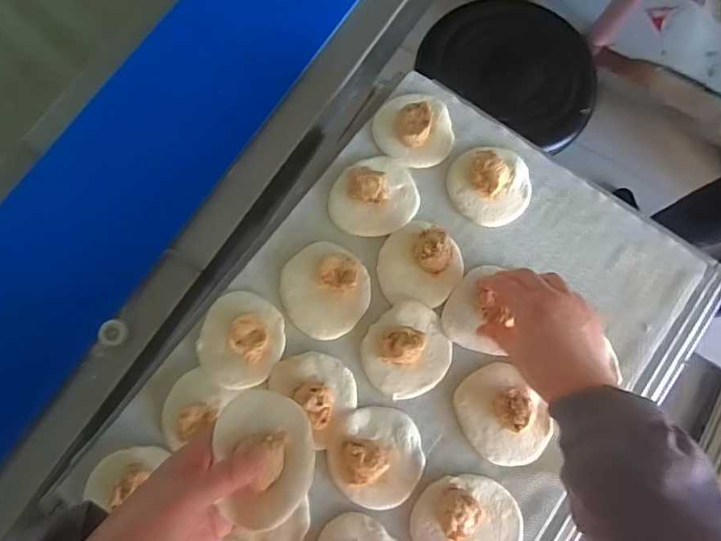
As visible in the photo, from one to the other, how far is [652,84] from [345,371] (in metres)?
1.520

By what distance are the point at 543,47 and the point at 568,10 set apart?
90.8 centimetres

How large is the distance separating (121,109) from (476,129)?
0.461m

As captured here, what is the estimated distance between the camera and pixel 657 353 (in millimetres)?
509

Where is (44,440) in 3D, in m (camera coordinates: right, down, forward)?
(-0.361, 0.194, 0.512)

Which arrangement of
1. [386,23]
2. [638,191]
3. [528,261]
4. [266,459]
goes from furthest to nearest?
[638,191] > [386,23] > [528,261] > [266,459]

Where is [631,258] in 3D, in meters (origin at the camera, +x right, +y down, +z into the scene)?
(0.292, -0.013, 0.529)

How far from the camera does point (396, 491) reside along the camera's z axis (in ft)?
1.488

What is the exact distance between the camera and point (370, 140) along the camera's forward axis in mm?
531

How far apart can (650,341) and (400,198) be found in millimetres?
300

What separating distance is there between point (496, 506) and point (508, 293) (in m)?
0.206

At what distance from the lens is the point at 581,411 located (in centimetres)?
36.0

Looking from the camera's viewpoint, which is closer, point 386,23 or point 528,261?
point 528,261

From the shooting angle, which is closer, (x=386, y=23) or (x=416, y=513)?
(x=416, y=513)

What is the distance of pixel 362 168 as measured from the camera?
0.519 metres

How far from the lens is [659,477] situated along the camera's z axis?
313mm

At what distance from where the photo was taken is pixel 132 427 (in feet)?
1.493

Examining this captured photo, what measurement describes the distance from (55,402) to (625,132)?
1.670 meters

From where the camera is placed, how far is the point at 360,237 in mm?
514

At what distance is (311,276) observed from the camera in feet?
1.645

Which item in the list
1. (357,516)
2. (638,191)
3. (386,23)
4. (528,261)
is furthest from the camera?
(638,191)

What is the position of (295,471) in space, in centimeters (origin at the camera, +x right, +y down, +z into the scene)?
(-4.9, 14.8, 34.4)

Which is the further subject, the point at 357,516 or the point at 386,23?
the point at 386,23
